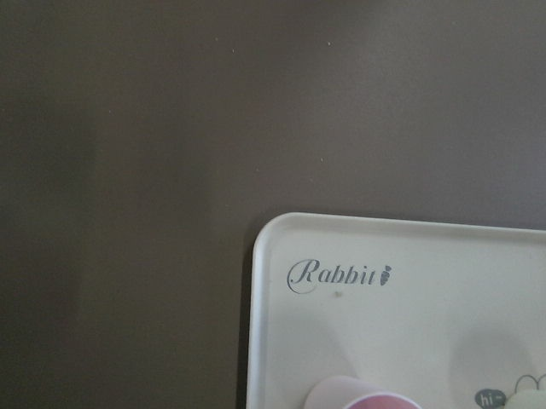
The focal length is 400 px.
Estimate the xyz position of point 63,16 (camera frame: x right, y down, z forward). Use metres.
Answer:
(-0.174, -0.158, 0.327)

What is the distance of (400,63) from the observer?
36.6 centimetres

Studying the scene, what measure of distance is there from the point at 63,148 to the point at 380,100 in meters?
0.27

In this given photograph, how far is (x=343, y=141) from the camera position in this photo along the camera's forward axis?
1.134 feet

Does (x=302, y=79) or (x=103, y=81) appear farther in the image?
(x=302, y=79)

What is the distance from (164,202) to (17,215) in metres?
0.11

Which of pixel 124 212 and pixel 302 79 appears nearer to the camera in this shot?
pixel 124 212

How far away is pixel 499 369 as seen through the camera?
33.0cm

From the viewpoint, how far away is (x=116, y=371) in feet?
0.95

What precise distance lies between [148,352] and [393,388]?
0.19m

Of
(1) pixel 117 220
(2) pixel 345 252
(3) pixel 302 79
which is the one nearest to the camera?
(1) pixel 117 220

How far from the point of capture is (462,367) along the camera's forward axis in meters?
0.33

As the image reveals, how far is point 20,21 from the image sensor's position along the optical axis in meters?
0.32

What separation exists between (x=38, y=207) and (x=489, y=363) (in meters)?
0.38

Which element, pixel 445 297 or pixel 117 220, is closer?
pixel 117 220

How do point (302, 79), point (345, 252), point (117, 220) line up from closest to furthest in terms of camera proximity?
point (117, 220), point (345, 252), point (302, 79)

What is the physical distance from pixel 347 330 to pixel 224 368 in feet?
0.33

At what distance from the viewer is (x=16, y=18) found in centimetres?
32.1

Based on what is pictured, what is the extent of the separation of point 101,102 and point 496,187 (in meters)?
0.35

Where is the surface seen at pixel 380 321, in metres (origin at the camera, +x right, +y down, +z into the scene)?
(0.087, 0.093, 0.322)

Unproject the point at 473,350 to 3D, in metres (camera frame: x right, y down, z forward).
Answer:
(0.167, 0.120, 0.330)

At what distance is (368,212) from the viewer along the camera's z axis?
1.110 feet

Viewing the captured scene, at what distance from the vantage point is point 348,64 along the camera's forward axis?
0.36 m
